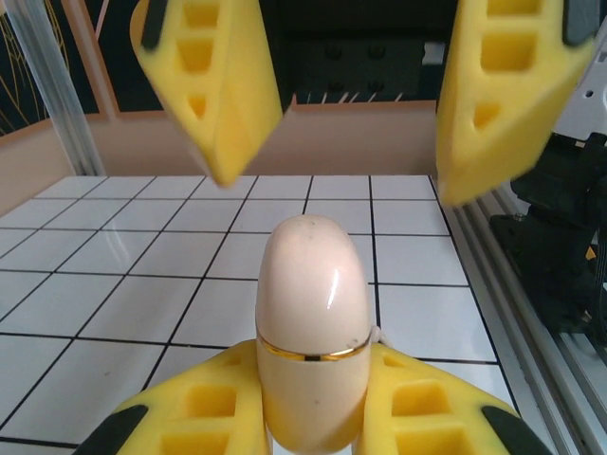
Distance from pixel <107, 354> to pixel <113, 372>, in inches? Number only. 1.0
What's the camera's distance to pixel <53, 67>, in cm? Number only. 68.1
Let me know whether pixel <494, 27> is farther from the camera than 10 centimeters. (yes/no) No.
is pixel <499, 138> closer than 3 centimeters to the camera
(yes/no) No.
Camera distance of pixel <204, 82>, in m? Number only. 0.090
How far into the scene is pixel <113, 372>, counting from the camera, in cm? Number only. 33.4
